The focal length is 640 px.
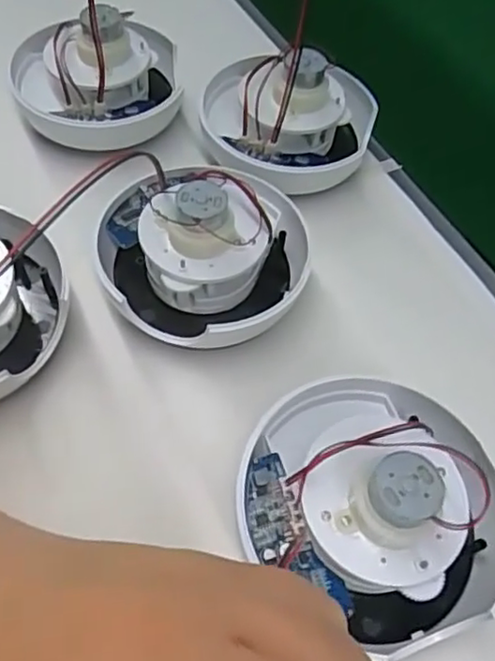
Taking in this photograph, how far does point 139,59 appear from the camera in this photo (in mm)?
379

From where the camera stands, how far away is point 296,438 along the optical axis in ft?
0.946

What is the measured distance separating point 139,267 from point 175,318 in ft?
0.105

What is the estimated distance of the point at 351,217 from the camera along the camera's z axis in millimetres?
388

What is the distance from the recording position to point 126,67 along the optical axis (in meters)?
0.376

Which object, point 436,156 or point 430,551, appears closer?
point 430,551

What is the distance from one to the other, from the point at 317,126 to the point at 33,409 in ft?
0.717

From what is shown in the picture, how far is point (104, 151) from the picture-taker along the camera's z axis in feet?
1.285

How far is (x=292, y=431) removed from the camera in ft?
0.944

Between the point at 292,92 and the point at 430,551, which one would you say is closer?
the point at 430,551

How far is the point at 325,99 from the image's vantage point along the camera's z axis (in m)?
0.365

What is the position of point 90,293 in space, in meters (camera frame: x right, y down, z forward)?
(-0.087, -0.020, 0.352)

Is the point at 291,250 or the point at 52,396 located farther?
the point at 291,250

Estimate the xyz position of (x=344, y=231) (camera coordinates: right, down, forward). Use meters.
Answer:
(0.058, -0.060, 0.384)

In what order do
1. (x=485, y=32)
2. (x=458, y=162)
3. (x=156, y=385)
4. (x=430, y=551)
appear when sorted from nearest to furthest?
(x=430, y=551), (x=156, y=385), (x=485, y=32), (x=458, y=162)

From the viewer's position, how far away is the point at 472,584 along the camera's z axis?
0.267 meters

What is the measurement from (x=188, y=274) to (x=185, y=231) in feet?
0.066

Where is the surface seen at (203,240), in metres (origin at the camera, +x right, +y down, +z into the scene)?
(-0.020, -0.042, 0.296)

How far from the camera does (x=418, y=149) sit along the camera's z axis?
1.044 metres

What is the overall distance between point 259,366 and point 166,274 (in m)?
0.066

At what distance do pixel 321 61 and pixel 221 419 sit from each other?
0.206 meters

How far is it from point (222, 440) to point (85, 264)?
12.3 cm

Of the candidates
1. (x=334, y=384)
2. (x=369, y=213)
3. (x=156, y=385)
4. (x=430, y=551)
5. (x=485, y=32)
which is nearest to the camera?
(x=430, y=551)
